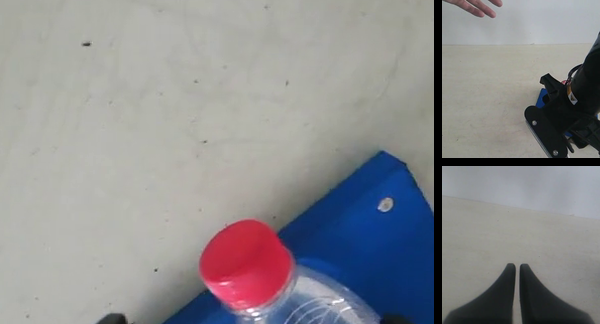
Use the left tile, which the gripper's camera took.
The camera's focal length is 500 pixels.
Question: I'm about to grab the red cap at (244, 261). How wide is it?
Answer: approx. 32 millimetres

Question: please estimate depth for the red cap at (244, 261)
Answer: approx. 177 millimetres

